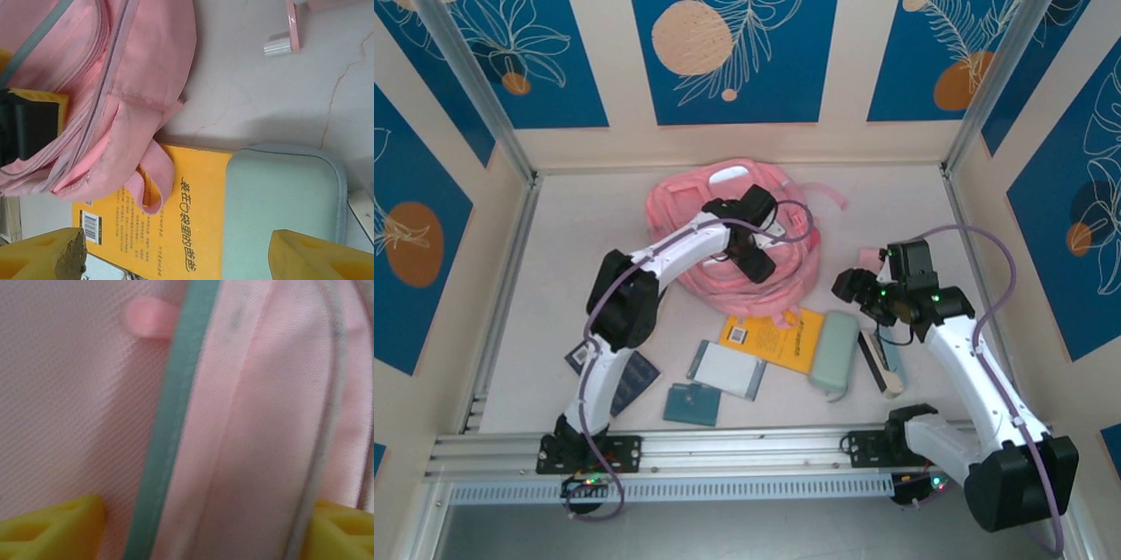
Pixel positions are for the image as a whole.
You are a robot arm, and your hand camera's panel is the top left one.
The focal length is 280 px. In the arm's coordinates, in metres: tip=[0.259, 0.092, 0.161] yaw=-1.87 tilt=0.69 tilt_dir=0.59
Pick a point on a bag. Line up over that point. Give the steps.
Bag: pixel (125, 58)
Spot straight below the gripper: (263, 187)
Offset right in the picture: about -0.090 m
Offset up in the picture: about 0.089 m
Picture right, in the arm's axes = (cos(yaw), sin(yaw)) = (cos(-1.87), sin(-1.87)) = (-0.295, -0.956)
Picture up, in the arm's axes = (-sin(yaw), cos(yaw)) = (0.956, -0.295)
Move = offset right * picture right + offset up * picture up = -0.090 * (-0.295, -0.956) + 0.089 * (0.956, -0.295) = (0.112, 0.060) m
Goal = tip + move = (0.259, 0.092) + (0.112, 0.060) = (0.371, 0.152) m
Length of the move = sqrt(0.112^2 + 0.060^2) = 0.127 m
Lined up before the move (within 0.02 m)? 0.127 >= 0.02, so no
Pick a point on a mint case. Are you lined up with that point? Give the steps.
Mint case: pixel (280, 220)
Spot straight below the gripper: (263, 187)
Offset right in the picture: about 0.012 m
Offset up in the picture: about -0.019 m
Picture right, in the arm's axes = (cos(yaw), sin(yaw)) = (cos(-1.87), sin(-1.87)) = (-0.295, -0.956)
Picture up, in the arm's axes = (-sin(yaw), cos(yaw)) = (0.956, -0.295)
Move = offset right * picture right + offset up * picture up = 0.012 * (-0.295, -0.956) + (-0.019) * (0.956, -0.295) = (-0.022, -0.006) m
Goal = tip + move = (0.259, 0.092) + (-0.022, -0.006) = (0.237, 0.086) m
Length of the move = sqrt((-0.022)^2 + (-0.006)^2) = 0.023 m
Lined up (within 0.02 m)? 0.023 >= 0.02, so no
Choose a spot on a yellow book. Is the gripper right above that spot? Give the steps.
Yellow book: pixel (189, 220)
Spot straight below the gripper: (263, 187)
Offset right in the picture: about -0.072 m
Offset up in the picture: about -0.043 m
Picture right, in the arm's axes = (cos(yaw), sin(yaw)) = (cos(-1.87), sin(-1.87)) = (-0.295, -0.956)
Picture up, in the arm's axes = (-sin(yaw), cos(yaw)) = (0.956, -0.295)
Move = offset right * picture right + offset up * picture up = -0.072 * (-0.295, -0.956) + (-0.043) * (0.956, -0.295) = (-0.020, 0.082) m
Goal = tip + move = (0.259, 0.092) + (-0.020, 0.082) = (0.239, 0.174) m
Length of the move = sqrt((-0.020)^2 + 0.082^2) = 0.084 m
Lined up (within 0.02 m)? 0.084 >= 0.02, so no
